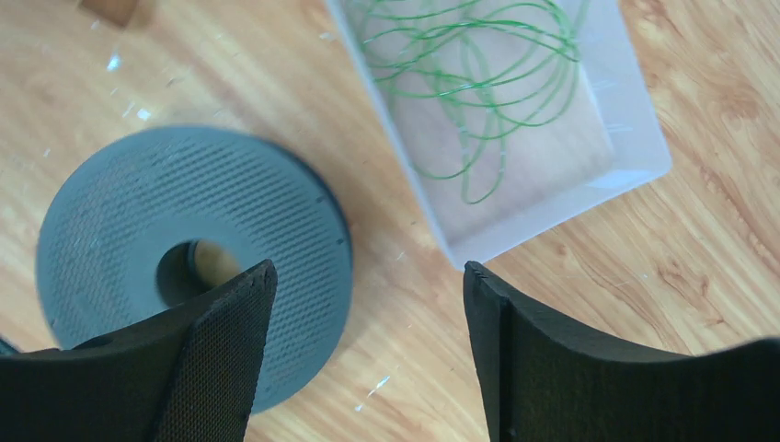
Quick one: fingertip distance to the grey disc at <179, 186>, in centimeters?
Estimated at 16.2 cm.
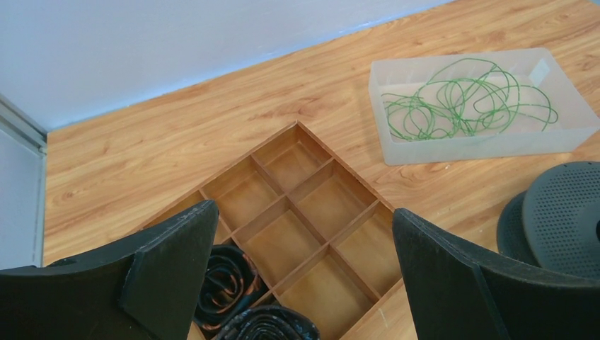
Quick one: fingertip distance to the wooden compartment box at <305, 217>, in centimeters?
Estimated at 25.5 cm.
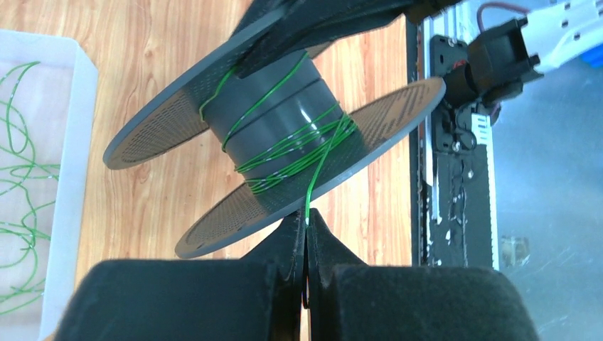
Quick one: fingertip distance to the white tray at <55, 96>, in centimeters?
Estimated at 35.8 cm.
